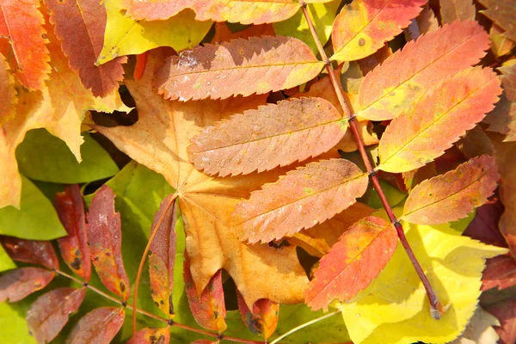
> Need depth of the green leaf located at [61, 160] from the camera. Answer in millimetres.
218 millimetres
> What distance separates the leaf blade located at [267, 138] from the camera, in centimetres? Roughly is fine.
19 centimetres
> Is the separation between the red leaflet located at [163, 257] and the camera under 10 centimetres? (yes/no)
No
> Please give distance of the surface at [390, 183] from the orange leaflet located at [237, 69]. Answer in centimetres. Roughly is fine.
6 centimetres
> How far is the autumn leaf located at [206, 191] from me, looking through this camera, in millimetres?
205 millimetres
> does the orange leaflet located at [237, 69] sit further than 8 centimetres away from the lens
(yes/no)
Yes
